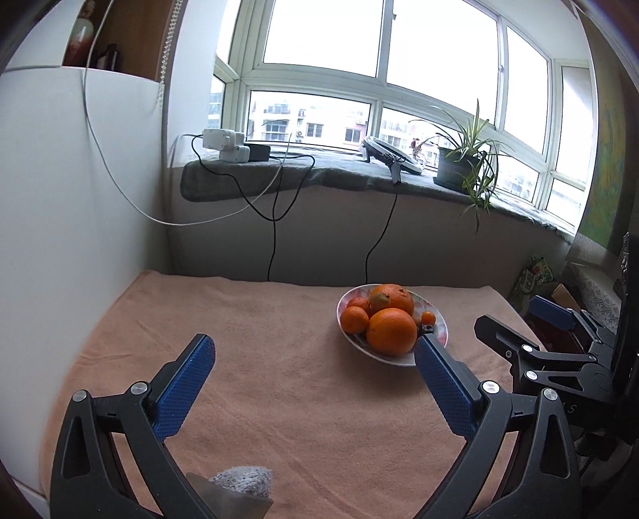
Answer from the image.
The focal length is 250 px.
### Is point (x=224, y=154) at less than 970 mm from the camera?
yes

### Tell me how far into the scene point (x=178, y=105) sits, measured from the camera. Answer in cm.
43 cm

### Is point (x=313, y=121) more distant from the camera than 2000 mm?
no

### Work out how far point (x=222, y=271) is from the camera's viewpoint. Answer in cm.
58 cm

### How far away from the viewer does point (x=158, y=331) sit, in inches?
12 in

